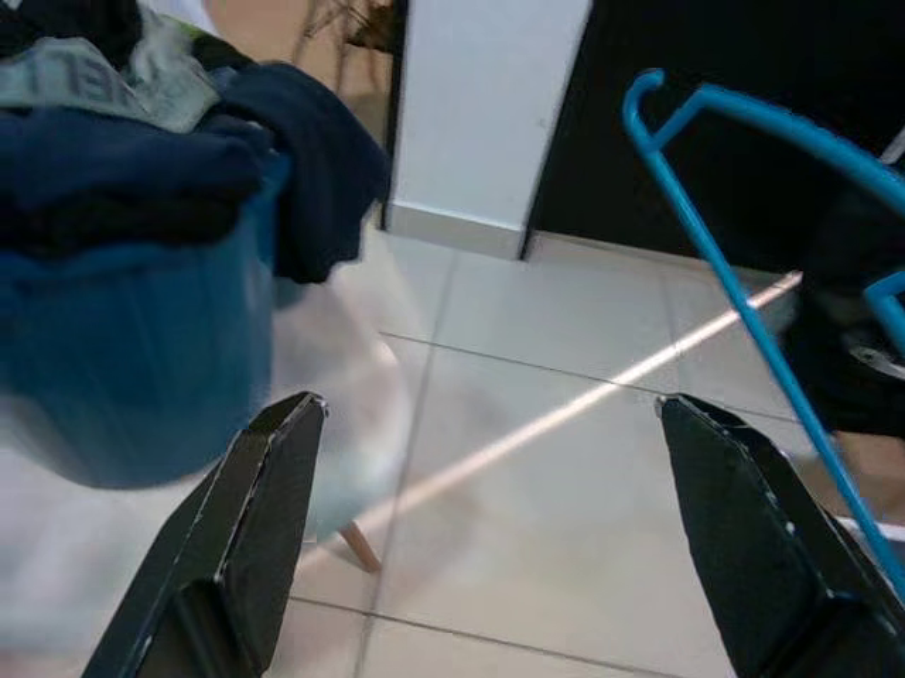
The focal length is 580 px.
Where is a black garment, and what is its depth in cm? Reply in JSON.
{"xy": [341, 168], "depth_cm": 41.9}
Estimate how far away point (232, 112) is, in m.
0.369
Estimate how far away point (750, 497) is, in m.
0.081
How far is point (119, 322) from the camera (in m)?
0.316
